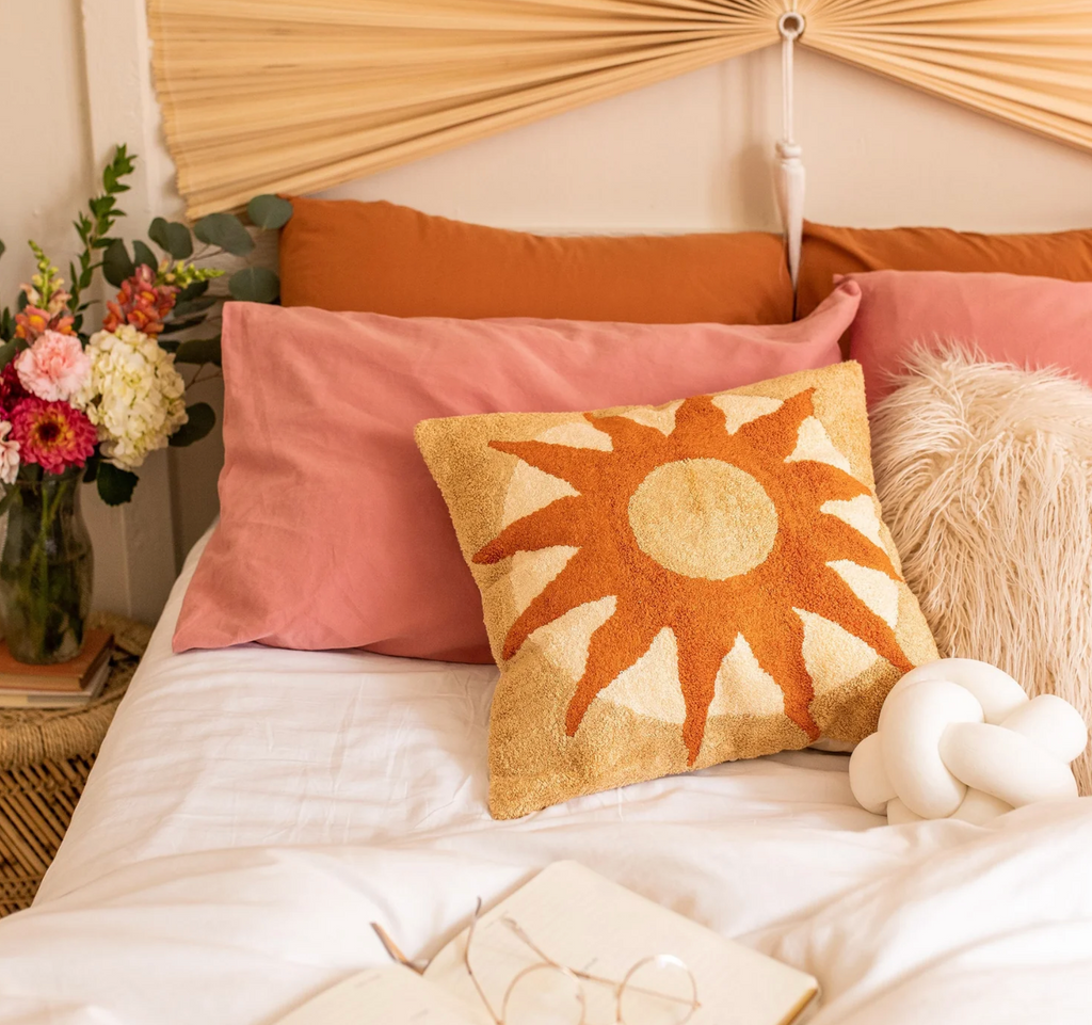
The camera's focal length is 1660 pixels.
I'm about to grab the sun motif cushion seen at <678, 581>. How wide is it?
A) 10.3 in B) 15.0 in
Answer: B)
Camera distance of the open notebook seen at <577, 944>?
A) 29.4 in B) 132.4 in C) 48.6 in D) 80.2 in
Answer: C)
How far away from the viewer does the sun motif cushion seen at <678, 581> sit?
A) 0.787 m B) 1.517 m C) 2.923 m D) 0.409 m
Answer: B)
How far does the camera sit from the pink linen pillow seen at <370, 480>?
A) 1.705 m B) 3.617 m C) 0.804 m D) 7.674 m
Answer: A)
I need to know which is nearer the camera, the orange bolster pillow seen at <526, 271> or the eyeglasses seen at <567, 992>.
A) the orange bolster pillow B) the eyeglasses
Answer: B)
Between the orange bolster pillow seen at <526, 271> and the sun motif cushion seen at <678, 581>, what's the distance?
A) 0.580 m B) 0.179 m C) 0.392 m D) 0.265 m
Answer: A)
